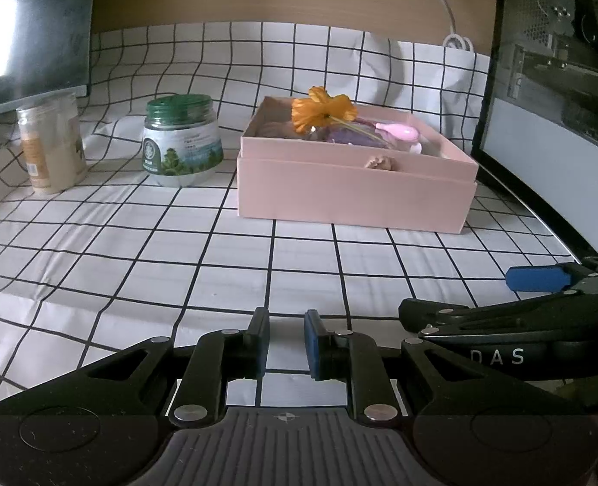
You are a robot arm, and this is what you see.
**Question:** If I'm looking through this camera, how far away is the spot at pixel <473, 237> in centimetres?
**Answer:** 26.8 cm.

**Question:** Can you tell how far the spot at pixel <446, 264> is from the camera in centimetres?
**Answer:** 22.9 cm.

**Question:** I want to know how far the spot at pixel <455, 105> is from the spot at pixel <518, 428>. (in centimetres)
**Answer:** 48.6 cm.

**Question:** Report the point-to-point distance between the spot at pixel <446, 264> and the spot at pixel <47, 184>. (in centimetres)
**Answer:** 38.9 cm.

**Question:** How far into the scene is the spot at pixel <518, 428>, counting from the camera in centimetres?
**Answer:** 4.7 cm.

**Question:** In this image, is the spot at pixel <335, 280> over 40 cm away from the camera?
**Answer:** No.

